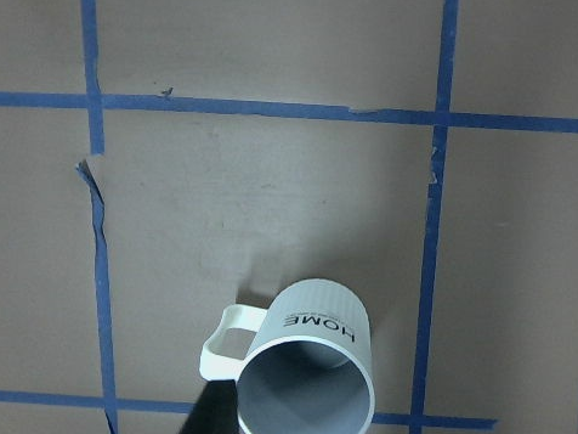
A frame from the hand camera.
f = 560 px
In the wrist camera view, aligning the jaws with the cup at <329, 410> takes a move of 3.5 centimeters left and 11.1 centimeters down.
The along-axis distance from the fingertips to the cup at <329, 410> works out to 20.4 centimeters.
